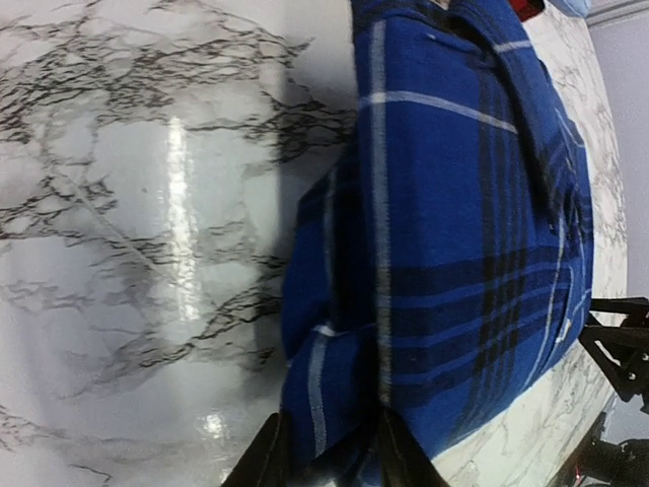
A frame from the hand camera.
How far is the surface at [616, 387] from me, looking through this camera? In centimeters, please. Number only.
21.2
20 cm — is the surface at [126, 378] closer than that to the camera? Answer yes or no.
Yes.
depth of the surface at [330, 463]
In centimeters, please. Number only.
8.4
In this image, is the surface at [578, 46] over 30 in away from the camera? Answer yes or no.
No.
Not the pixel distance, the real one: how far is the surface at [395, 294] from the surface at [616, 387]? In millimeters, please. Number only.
289
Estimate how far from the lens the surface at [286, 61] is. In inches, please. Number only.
5.1
